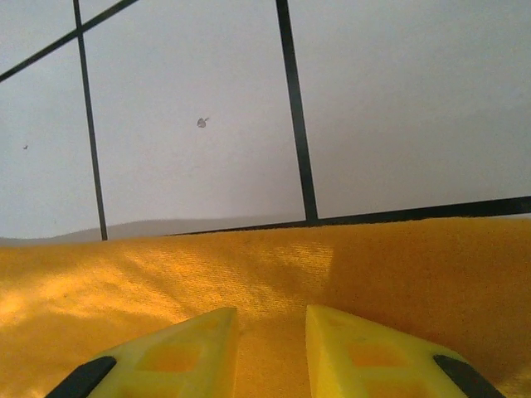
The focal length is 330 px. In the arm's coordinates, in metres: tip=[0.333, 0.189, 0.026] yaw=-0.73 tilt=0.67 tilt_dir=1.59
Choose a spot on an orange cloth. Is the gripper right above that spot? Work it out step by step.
Orange cloth: pixel (446, 282)
Going straight down, the gripper lands at: (284, 315)
Error right in the image ~ 0.044 m
Error up in the image ~ 0.014 m
Image right, in the arm's axes = (cos(yaw), sin(yaw)) = (cos(-0.73), sin(-0.73)) = (0.745, -0.667)
Image up, in the arm's axes = (-sin(yaw), cos(yaw)) = (0.667, 0.745)
Move = error right * image right + error up * image up = 0.044 * (0.745, -0.667) + 0.014 * (0.667, 0.745) = (0.042, -0.019) m
Target = tip + move = (0.333, 0.189) + (0.042, -0.019) = (0.375, 0.170) m
Length of the move = sqrt(0.042**2 + (-0.019)**2) = 0.046 m
Lined up (within 0.02 m)? 0.046 >= 0.02, so no
